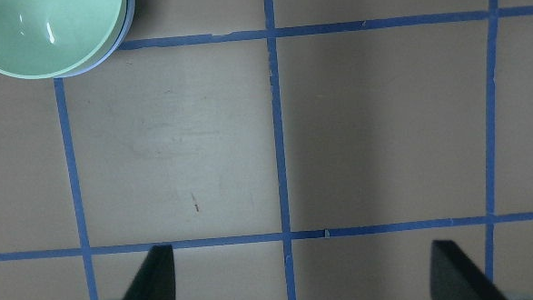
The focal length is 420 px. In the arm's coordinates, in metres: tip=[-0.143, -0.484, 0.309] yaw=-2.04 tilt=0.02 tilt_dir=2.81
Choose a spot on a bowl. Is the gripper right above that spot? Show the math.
Bowl: pixel (53, 5)
Where the gripper would land: (279, 115)
Offset right in the picture ≈ -0.237 m
Offset up in the picture ≈ 0.127 m
Picture right, in the arm's axes = (cos(yaw), sin(yaw)) = (cos(-2.04), sin(-2.04)) = (-0.452, -0.892)
Picture up, in the arm's axes = (-sin(yaw), cos(yaw)) = (0.892, -0.452)
Move = offset right × picture right + offset up × picture up = -0.237 × (-0.452, -0.892) + 0.127 × (0.892, -0.452) = (0.220, 0.154) m
Target = tip + move = (-0.143, -0.484) + (0.220, 0.154) = (0.077, -0.330) m
Distance to move = √(0.220² + 0.154²) = 0.269 m
Lined up (within 0.02 m)? 0.269 ≥ 0.02, so no
